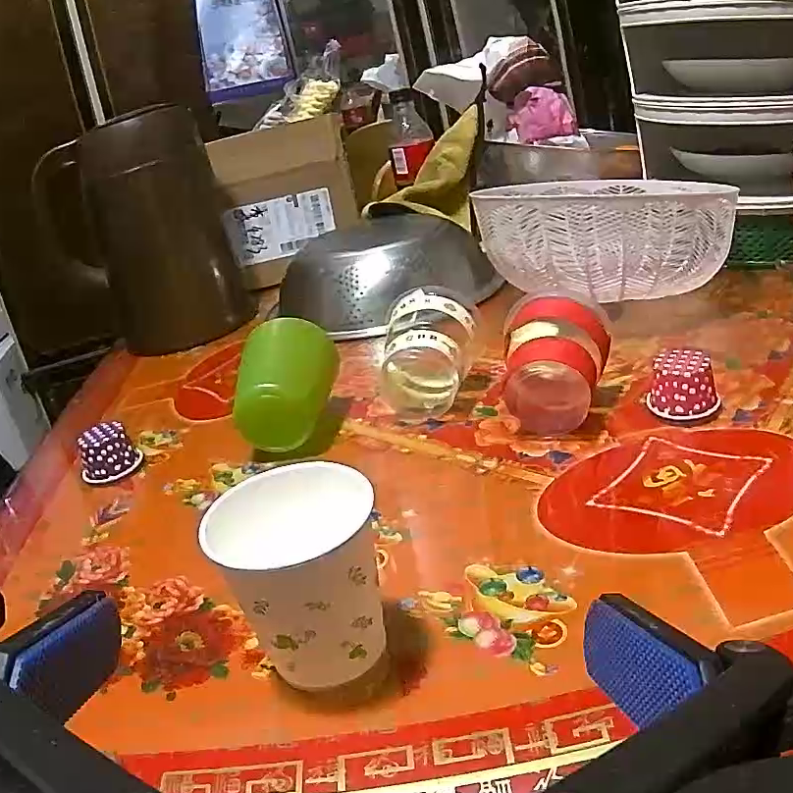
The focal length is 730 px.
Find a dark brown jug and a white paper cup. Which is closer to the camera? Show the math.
Dark brown jug: pixel (153, 196), depth ≈ 71.5 cm
White paper cup: pixel (290, 538), depth ≈ 27.7 cm
Comparison: 27.7 < 71.5
Answer: white paper cup
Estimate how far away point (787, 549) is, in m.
0.309
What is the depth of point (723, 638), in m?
0.276
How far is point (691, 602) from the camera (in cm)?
30.0
